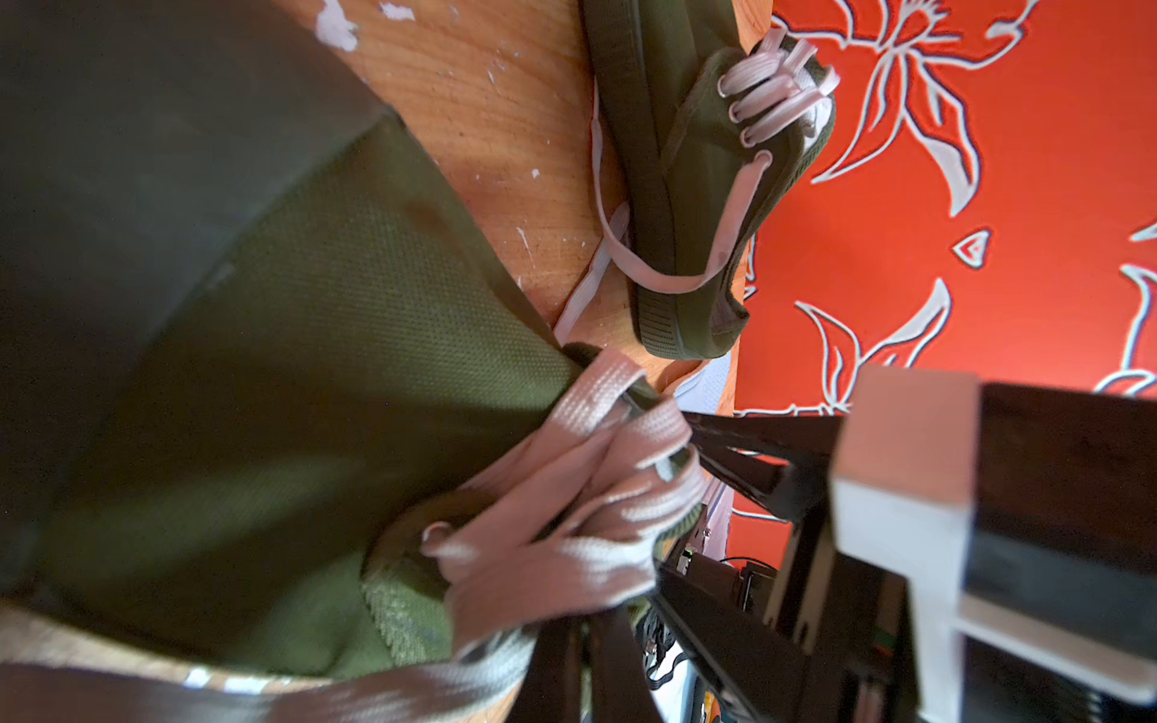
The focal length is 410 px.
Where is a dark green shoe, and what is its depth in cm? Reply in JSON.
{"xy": [701, 106], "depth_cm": 18.0}
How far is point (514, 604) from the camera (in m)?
0.08
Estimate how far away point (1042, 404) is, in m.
0.08
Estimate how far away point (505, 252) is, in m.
0.16
